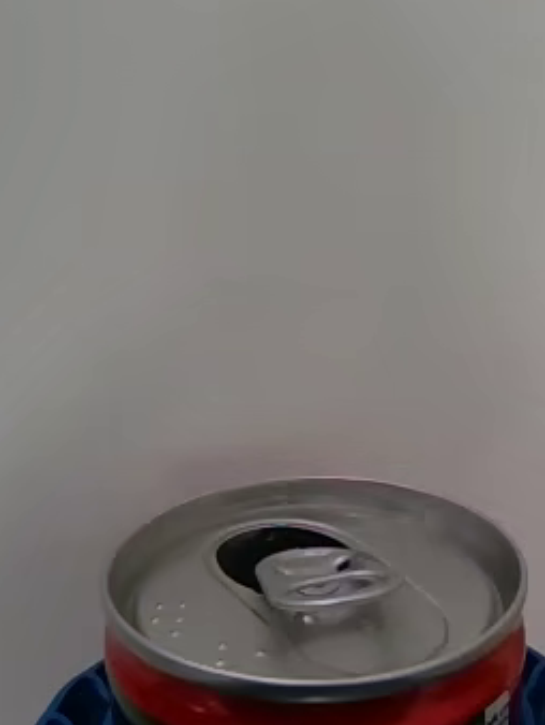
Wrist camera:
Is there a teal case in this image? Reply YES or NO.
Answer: NO
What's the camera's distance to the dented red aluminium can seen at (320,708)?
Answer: about 9.2 cm
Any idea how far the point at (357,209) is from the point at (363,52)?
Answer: about 2.7 cm
